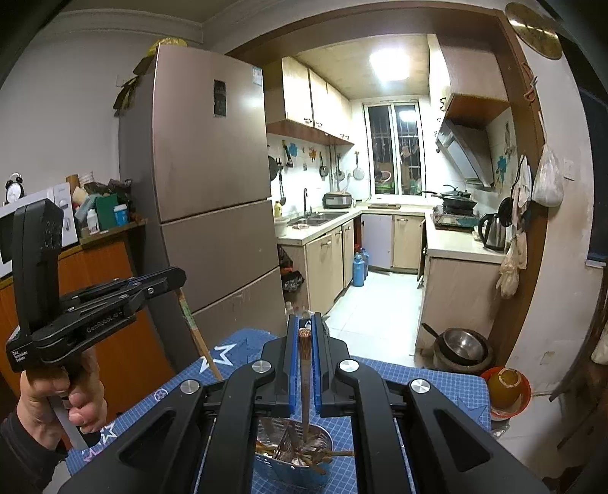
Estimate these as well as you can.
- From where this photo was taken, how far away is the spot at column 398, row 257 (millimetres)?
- 2664 mm
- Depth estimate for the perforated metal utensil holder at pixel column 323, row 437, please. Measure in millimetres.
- 259 mm
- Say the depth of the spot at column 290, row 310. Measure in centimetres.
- 161.6 cm
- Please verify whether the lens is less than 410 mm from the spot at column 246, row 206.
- nope
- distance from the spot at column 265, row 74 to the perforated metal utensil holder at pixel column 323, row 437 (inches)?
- 82.0 in
